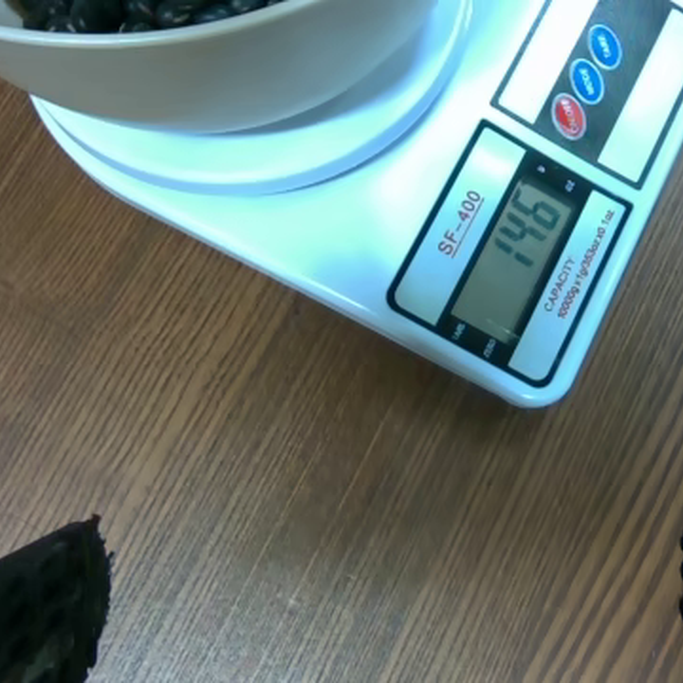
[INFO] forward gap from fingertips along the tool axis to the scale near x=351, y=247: 4 in.
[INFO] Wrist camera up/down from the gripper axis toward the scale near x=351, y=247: Up.
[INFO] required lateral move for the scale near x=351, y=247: Left.
